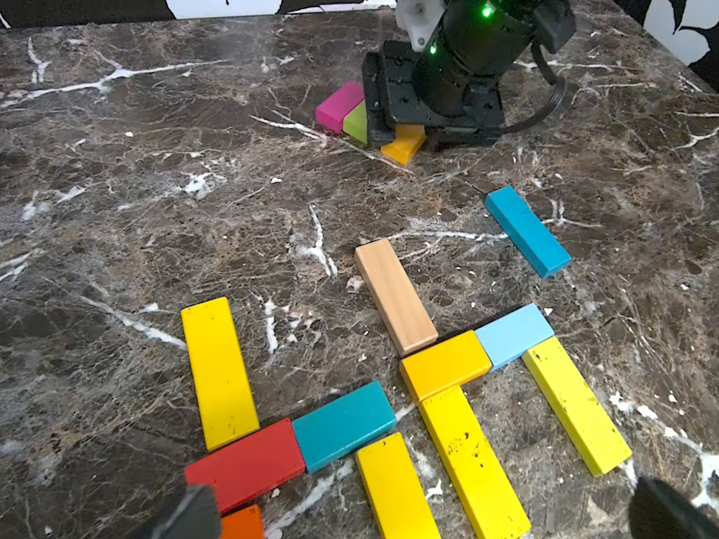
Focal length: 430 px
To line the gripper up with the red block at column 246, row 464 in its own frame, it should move 97 mm to the left and 120 mm down.
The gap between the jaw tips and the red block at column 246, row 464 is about 187 mm.
